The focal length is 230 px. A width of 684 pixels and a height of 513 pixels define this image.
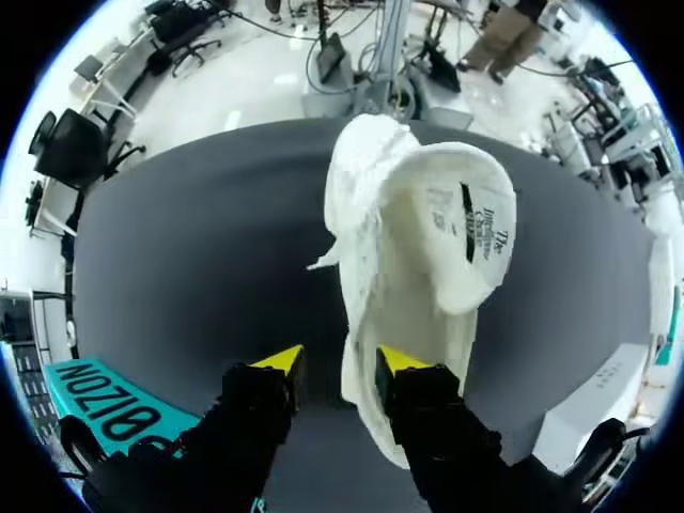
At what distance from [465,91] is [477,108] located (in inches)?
7.52

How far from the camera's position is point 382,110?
892 mm

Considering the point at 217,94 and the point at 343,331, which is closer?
the point at 343,331

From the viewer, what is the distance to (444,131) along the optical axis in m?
0.23

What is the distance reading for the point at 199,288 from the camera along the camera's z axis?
8.42 inches

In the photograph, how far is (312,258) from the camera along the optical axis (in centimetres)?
21.4

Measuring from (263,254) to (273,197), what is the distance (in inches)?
2.44

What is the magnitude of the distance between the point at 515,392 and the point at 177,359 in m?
0.43

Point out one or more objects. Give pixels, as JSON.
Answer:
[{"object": "shoe", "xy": [417, 246]}]

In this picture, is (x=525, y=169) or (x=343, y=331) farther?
(x=525, y=169)

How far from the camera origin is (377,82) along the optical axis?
75.8cm

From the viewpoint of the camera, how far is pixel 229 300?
0.21 metres

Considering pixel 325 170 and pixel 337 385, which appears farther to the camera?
pixel 325 170

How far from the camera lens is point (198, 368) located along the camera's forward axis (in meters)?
0.20

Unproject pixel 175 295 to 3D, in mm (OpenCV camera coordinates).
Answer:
(-199, 39, 214)

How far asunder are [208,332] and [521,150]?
48.6 centimetres

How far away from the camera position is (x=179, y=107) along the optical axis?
3.870ft

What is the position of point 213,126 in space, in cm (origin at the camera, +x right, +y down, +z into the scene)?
(-86.4, -90.6, 112.3)
